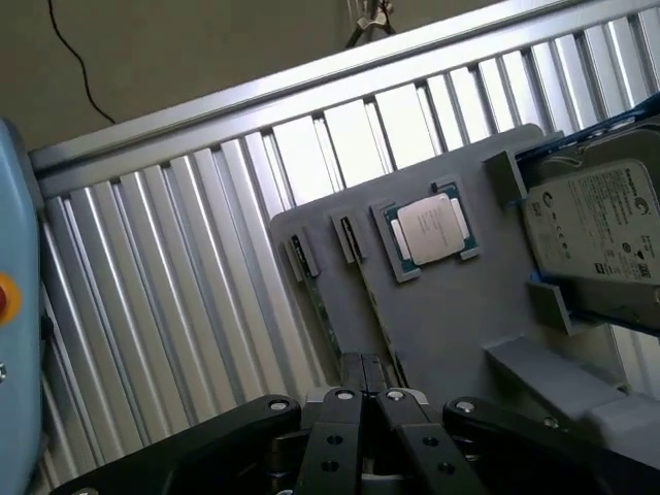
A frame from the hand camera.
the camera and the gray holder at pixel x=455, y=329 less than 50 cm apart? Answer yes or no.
yes
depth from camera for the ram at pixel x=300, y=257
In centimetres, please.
27.5 cm, roughly.
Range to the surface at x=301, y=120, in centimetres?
The camera is 30.0 cm from the surface at x=301, y=120.
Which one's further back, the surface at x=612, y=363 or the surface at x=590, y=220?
I think the surface at x=612, y=363.
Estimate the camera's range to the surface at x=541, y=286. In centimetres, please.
Roughly 27.0 cm.
